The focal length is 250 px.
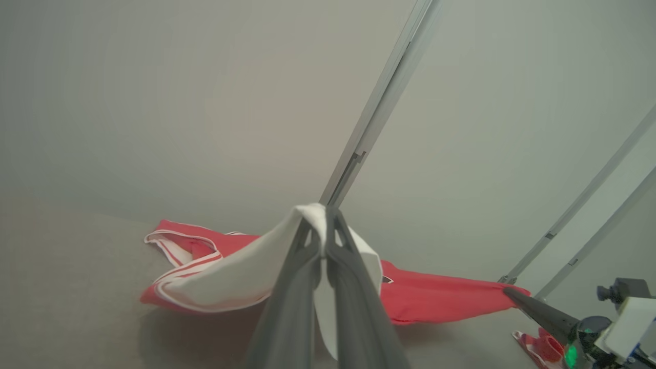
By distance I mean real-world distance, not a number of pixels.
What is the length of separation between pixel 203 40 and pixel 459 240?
95.1cm

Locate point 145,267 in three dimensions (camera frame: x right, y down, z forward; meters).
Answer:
(-0.193, 0.098, 0.268)

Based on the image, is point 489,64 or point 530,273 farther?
point 530,273

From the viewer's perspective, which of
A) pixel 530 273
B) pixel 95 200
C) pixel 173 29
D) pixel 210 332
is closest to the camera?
pixel 210 332

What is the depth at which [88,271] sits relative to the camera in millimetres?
236

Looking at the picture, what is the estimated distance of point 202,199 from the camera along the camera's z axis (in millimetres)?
579

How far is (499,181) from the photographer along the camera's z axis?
0.804m

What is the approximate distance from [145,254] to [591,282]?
1.371 meters

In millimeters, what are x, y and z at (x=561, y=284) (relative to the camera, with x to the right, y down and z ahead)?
(931, 424, 957)

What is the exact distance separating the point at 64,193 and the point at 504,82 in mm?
1023

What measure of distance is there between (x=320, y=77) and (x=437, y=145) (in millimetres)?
374

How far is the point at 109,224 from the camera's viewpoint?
0.308 m

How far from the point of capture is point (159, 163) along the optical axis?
515 mm

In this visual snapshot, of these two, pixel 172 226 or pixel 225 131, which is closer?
pixel 172 226

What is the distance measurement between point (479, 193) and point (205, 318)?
2.753ft

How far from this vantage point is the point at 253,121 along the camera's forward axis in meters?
0.523

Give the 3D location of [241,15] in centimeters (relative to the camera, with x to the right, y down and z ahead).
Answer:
(-14.2, -27.1, 41.9)

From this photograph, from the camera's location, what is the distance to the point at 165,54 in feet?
1.388

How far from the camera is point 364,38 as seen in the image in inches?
19.20

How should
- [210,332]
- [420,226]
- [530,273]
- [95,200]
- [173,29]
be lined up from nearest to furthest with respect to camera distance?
[210,332] < [173,29] < [95,200] < [420,226] < [530,273]

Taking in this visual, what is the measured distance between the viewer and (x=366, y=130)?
59.8 cm

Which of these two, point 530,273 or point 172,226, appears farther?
point 530,273

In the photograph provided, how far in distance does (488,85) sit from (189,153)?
71.7cm
